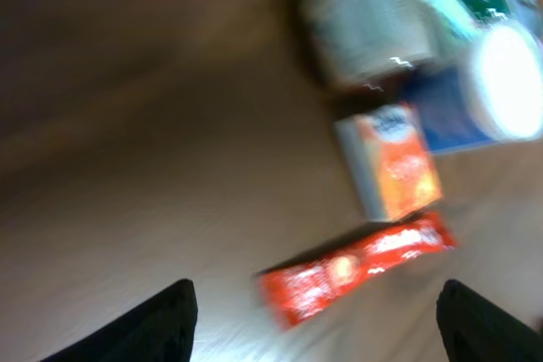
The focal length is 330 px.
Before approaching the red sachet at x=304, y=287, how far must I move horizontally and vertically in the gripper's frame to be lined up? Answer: 0.6 cm left, 6.9 cm down.
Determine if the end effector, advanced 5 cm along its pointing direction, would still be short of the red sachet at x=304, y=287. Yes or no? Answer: Yes.
